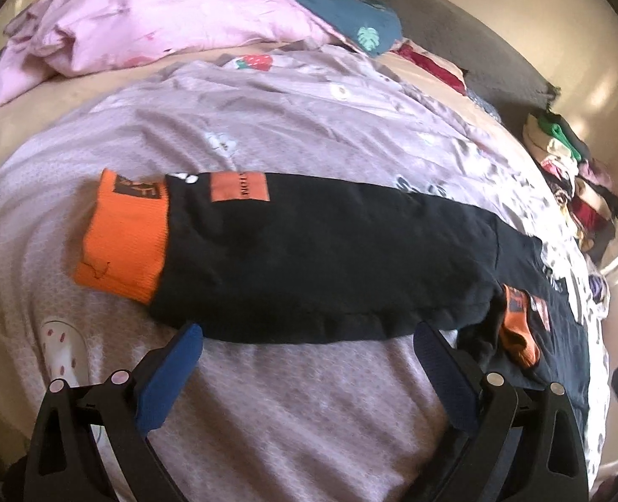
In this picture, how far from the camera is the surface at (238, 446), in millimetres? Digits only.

93

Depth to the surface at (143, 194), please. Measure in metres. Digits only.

0.132

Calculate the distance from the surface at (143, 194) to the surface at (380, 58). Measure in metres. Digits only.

1.085

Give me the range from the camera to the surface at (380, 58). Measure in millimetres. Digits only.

815

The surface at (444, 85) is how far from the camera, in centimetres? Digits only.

101.0

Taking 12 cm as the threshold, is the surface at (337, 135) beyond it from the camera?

Yes.

